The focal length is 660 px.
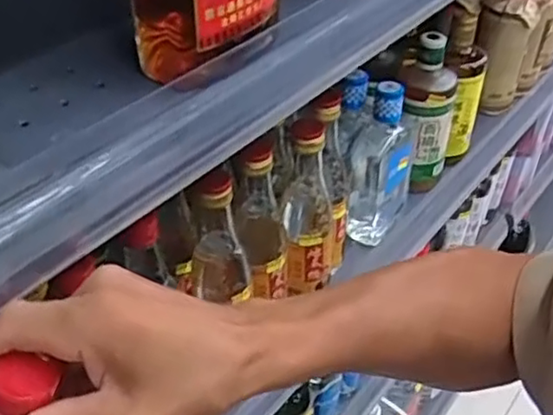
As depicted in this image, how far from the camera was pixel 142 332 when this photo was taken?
274 mm

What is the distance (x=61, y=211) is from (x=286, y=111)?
0.166 m

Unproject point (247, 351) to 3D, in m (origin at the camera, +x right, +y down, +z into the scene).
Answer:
(-0.013, 0.066, 0.301)

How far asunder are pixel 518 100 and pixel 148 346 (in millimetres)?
828

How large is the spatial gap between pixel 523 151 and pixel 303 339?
3.178 feet

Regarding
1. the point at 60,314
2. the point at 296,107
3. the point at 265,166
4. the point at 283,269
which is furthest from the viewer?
the point at 283,269

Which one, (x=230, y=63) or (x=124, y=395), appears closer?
(x=124, y=395)

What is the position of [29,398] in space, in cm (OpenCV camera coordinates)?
(-10.7, 8.3, 28.2)

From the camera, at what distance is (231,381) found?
0.296 m

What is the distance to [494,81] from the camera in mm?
924

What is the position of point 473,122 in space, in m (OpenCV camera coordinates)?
(0.250, -0.107, 0.839)

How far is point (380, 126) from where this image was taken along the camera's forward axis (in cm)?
70.0

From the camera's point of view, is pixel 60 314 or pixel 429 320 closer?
pixel 60 314

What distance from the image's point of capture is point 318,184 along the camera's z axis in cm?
61.1

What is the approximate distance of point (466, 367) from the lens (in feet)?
1.257

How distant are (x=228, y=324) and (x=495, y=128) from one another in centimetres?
70.3

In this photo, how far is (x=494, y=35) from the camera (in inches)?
34.47

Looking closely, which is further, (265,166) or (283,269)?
(283,269)

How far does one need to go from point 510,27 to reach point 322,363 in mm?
700

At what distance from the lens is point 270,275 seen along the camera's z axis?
599 millimetres

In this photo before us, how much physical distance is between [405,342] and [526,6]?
2.105 ft

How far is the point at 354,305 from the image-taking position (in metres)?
0.334

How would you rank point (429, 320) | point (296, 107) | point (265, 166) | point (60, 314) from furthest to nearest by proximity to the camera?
point (265, 166) > point (296, 107) > point (429, 320) > point (60, 314)
